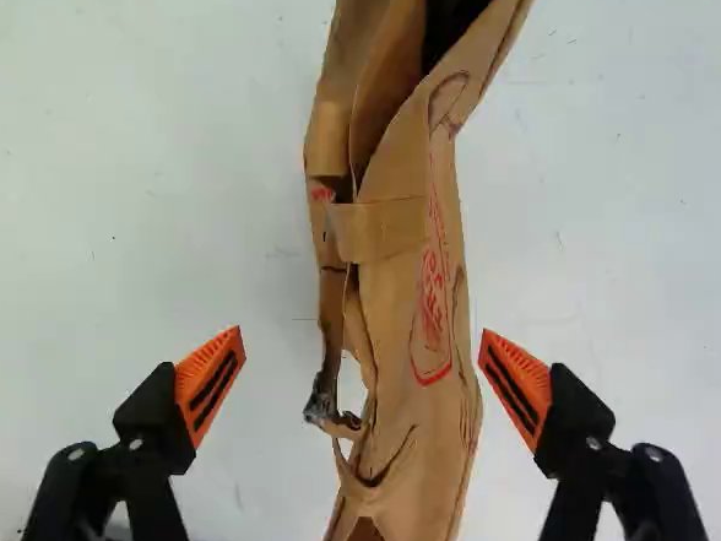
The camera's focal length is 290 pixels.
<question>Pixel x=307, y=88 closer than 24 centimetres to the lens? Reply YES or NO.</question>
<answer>NO.</answer>
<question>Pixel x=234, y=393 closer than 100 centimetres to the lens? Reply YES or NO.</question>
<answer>YES.</answer>
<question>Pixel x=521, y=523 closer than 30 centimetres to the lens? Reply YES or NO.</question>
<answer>NO.</answer>
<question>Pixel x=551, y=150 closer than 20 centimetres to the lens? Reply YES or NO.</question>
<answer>NO.</answer>
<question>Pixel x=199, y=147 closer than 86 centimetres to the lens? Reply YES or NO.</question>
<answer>YES.</answer>
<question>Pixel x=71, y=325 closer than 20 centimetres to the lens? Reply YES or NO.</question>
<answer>NO.</answer>
